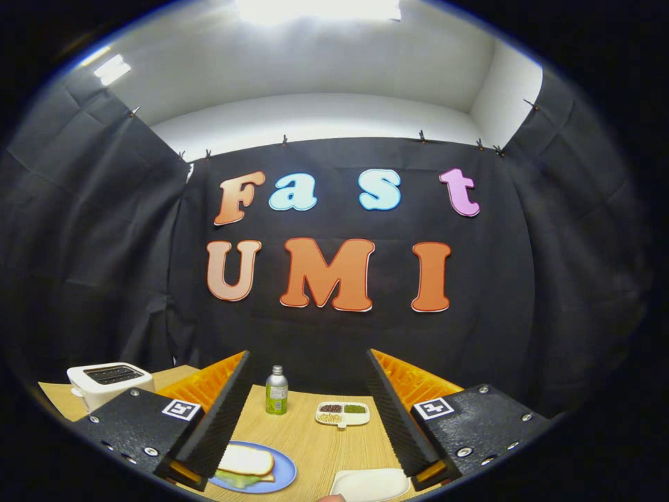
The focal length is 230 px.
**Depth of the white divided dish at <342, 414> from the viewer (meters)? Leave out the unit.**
0.514

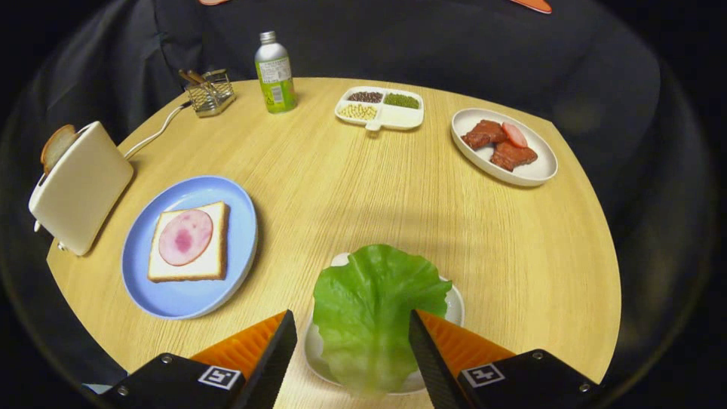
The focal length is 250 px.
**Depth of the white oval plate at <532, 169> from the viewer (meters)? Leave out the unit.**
0.348

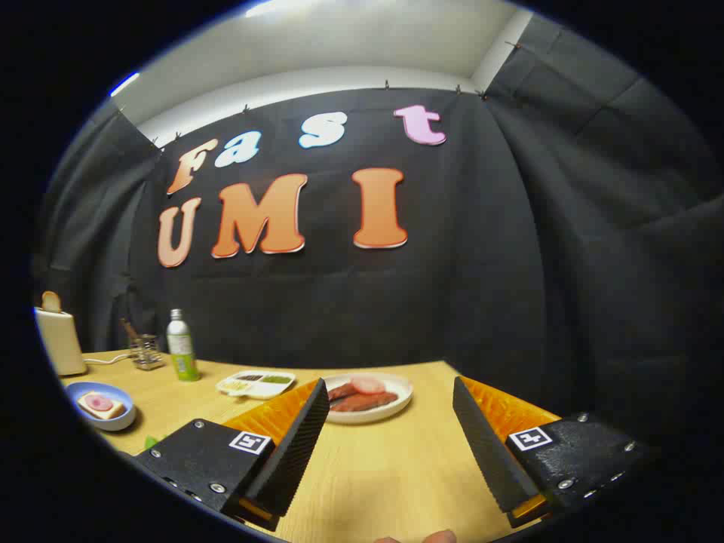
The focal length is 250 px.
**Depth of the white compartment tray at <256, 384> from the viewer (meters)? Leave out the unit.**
0.450

